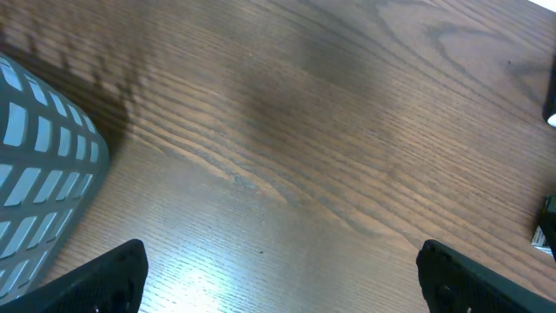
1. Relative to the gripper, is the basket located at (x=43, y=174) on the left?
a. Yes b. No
a
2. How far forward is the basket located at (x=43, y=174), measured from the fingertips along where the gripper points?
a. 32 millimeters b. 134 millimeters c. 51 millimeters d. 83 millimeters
d
